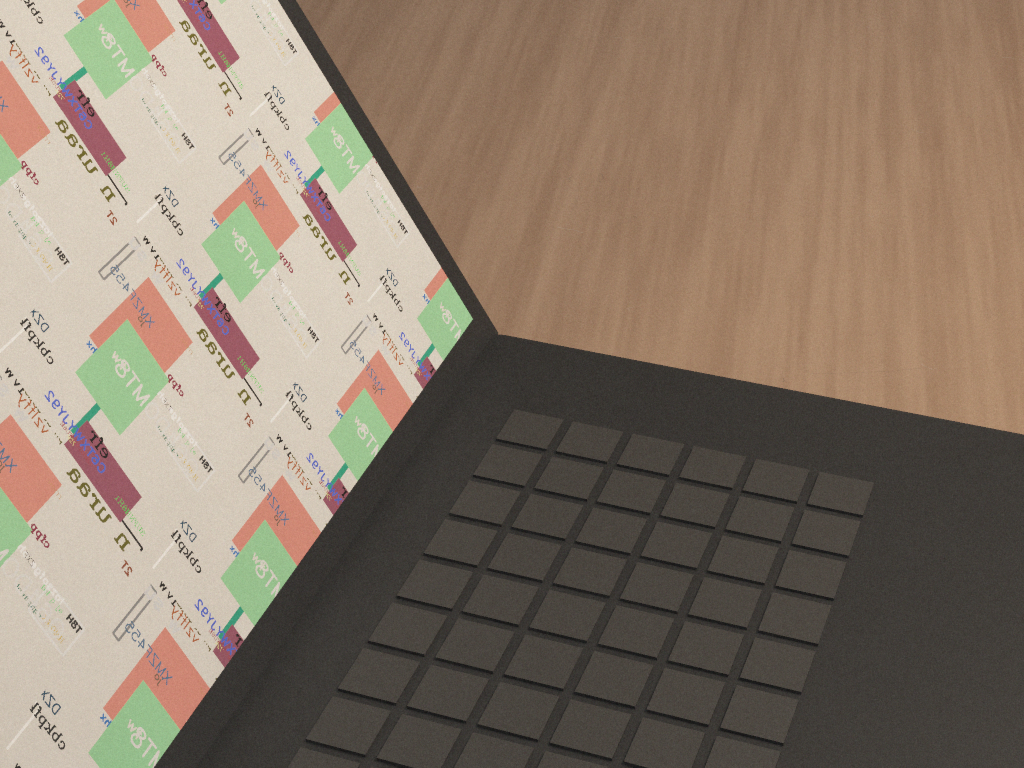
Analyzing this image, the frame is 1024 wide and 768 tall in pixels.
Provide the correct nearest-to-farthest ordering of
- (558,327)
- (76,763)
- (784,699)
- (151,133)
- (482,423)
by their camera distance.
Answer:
(76,763)
(784,699)
(151,133)
(482,423)
(558,327)

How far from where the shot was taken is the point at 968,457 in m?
0.564

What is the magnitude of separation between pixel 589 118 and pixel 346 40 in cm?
13.1

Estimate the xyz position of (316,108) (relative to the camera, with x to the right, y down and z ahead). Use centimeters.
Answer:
(-5.9, -8.3, 57.5)

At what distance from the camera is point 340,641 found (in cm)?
50.1

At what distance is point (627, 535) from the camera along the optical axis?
1.752ft

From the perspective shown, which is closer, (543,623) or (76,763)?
(76,763)

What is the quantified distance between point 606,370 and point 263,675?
0.167 m

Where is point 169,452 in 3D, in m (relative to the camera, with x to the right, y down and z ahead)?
(-0.087, 0.017, 0.485)

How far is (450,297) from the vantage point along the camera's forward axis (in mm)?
607

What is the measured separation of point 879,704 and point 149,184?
23.2 cm

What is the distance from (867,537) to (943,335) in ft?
0.427

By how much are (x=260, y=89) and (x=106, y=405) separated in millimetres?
127

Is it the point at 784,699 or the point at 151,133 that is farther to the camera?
the point at 151,133

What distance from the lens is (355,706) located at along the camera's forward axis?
47.9 centimetres

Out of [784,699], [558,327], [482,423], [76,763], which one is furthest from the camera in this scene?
[558,327]

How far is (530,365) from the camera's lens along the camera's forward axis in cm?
60.7

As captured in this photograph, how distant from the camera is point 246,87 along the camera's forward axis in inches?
21.67

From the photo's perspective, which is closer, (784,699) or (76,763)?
(76,763)

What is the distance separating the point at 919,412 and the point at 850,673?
139mm

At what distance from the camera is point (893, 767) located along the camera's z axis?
1.514ft

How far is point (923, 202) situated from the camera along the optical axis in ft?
2.347

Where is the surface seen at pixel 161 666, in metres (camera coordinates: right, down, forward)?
(-0.085, 0.069, 0.463)
